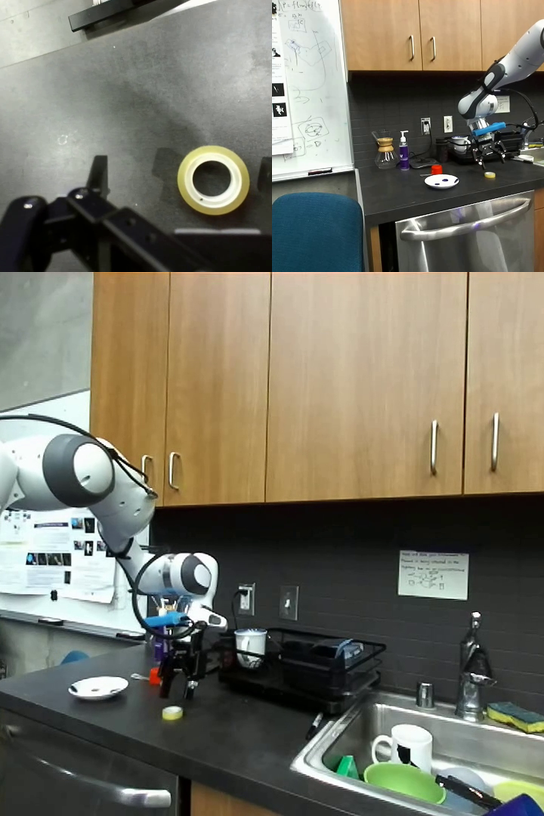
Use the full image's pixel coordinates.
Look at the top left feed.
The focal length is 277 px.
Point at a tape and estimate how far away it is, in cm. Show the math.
Location: (213, 152)
Edges: (177, 180), (250, 180)
Size in pixels = 250 - 177 = 73 px
True size ≈ 4.7 cm
Depth = focal length · true size / size in pixels = 277 · 4.7 / 73 = 17.8 cm
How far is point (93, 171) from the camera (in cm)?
13.4
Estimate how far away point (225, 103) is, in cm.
19.6
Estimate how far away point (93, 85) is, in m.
0.218
